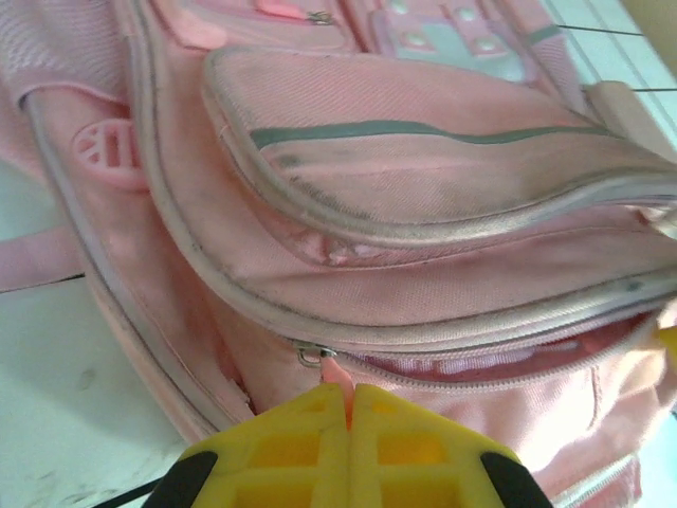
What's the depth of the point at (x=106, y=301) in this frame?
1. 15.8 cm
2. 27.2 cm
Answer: 1.
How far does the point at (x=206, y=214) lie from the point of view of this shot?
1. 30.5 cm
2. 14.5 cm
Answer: 2.
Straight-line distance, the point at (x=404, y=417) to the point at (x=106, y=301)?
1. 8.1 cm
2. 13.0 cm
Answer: 2.
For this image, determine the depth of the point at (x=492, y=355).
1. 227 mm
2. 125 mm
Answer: 2.
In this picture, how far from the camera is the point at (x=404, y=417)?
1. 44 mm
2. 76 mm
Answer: 2.
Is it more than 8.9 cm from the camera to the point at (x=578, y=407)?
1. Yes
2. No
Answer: 1.
